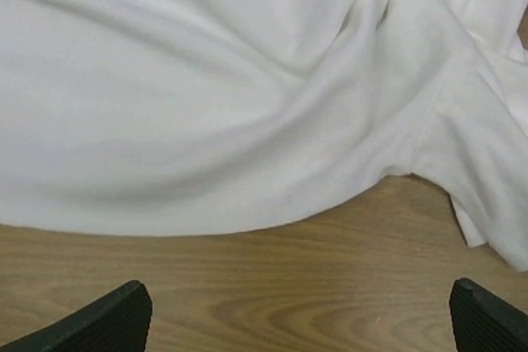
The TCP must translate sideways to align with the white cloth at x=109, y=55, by 9.0 cm left.
